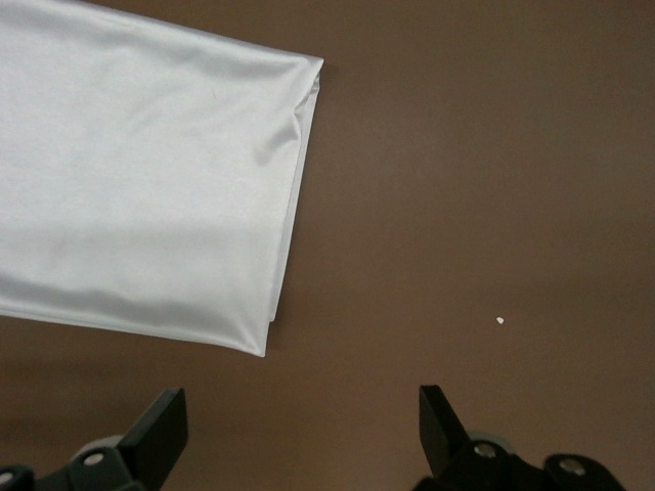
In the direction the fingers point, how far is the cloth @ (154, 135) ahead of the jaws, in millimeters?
Approx. 300 mm
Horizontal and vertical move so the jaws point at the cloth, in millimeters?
184 mm left and 152 mm up
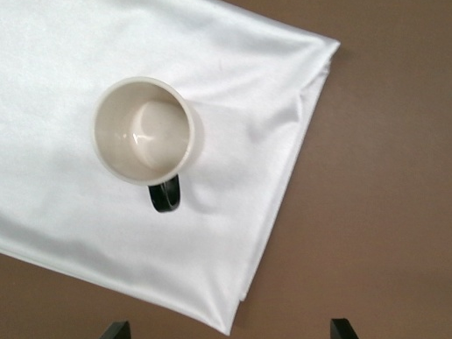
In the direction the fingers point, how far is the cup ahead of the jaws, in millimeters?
Approx. 237 mm
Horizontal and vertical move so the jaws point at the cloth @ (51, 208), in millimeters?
225 mm left and 24 mm up
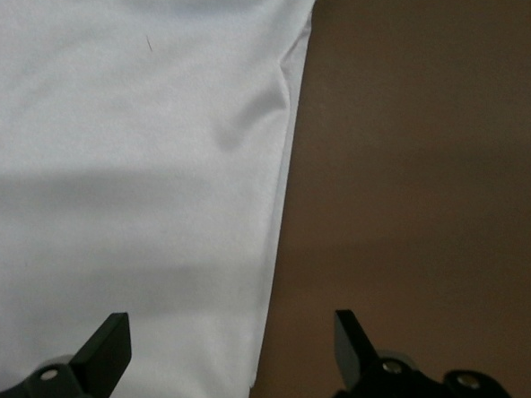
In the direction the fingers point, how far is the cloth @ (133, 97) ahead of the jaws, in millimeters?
Approx. 94 mm
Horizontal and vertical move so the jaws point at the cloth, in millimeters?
74 mm left and 114 mm up
